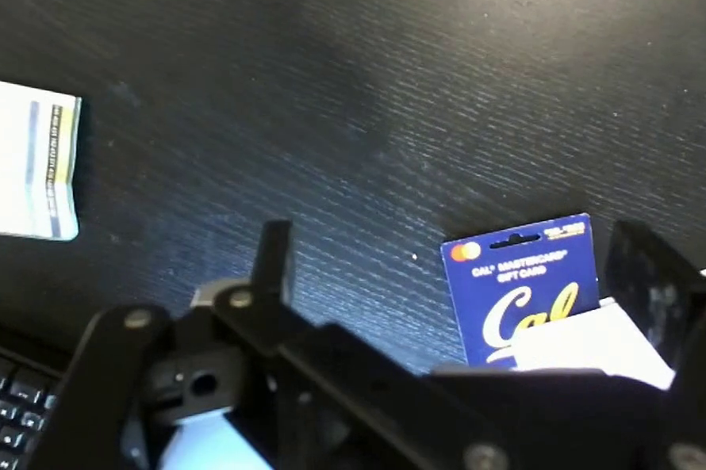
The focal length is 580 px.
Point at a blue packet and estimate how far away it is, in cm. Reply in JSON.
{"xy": [519, 270], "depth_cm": 37.5}
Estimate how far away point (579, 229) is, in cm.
36.4
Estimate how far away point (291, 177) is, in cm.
36.2
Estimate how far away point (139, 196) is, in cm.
37.1
